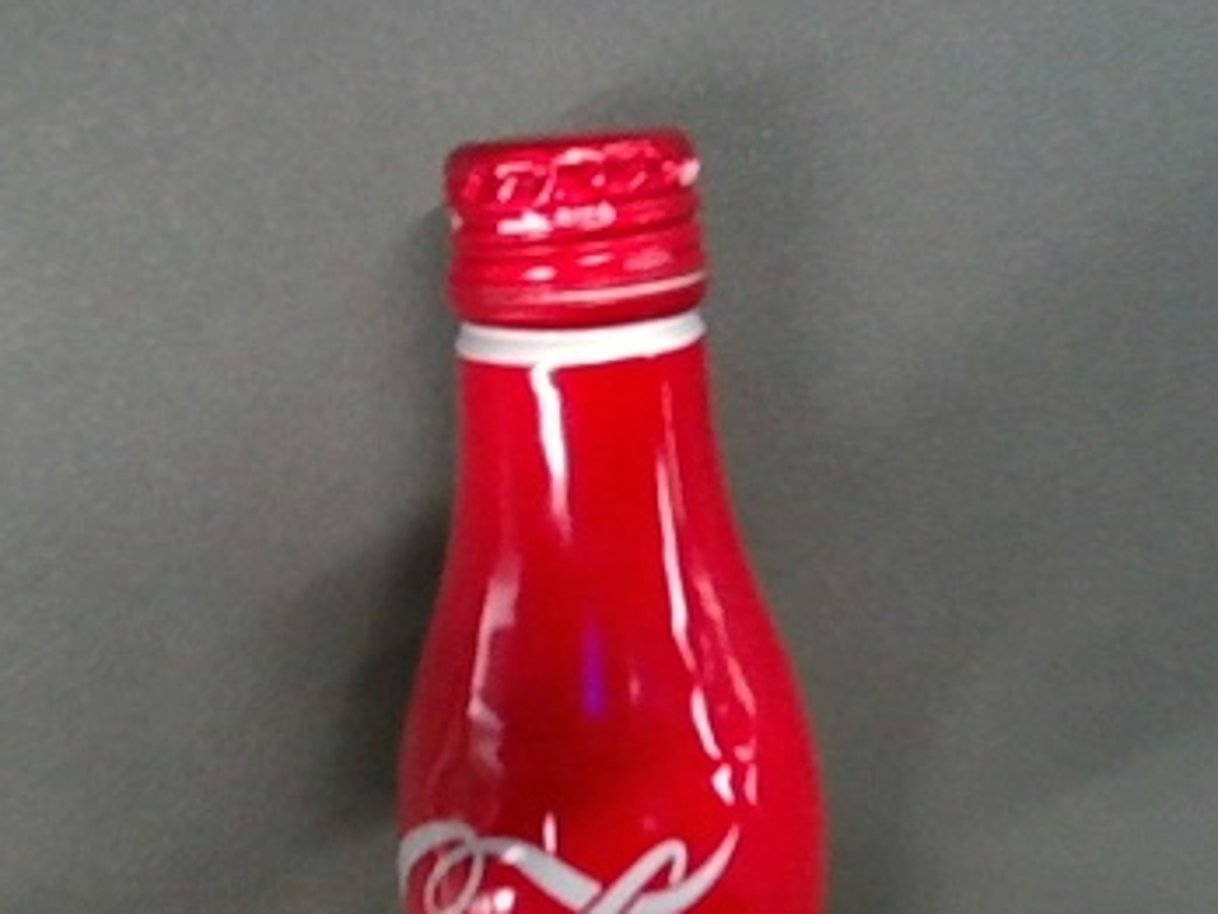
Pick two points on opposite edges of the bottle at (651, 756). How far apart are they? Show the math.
Real span ≈ 4.5 cm
Endpoints: (403, 758), (809, 755)
Span in the image = √((809 − 403)² + (758 − 755)²) = 406 px
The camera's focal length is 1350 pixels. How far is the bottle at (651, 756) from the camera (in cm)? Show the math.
Depth = focal length × real span / span in the image = 1350 × 4.5 / 406 = 15.0 cm
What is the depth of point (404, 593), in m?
0.182
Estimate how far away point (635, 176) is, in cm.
12.9
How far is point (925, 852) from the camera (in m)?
0.196
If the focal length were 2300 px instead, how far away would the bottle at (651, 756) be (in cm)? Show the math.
Depth = focal length × real span / span in the image = 2300 × 4.5 / 406 = 25.5 cm
